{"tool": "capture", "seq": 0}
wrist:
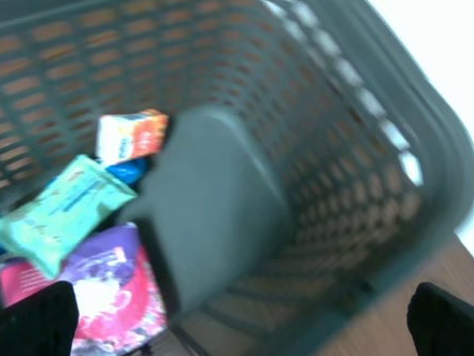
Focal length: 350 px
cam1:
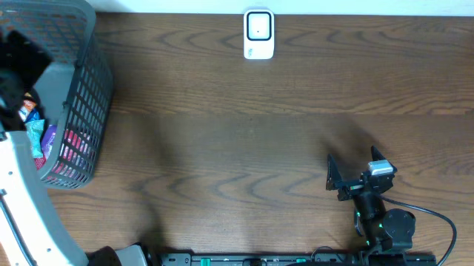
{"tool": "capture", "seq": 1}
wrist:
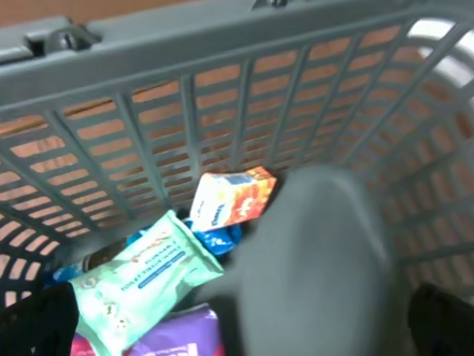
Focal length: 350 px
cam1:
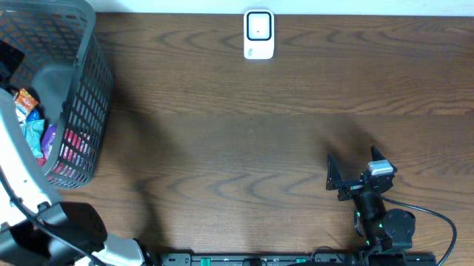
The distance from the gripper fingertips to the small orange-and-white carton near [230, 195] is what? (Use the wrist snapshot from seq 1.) 8.7 inches.
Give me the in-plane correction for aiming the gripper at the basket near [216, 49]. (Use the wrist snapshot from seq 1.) About 0.5 inches left and 2.1 inches up.
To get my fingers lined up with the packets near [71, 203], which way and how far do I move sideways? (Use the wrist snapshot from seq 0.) Approximately 6.8 inches left.
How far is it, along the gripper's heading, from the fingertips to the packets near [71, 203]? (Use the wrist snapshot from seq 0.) Around 9.3 inches to go.
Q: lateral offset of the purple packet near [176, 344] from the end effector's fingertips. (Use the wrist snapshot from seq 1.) 2.0 inches left to line up with the purple packet near [176, 344].
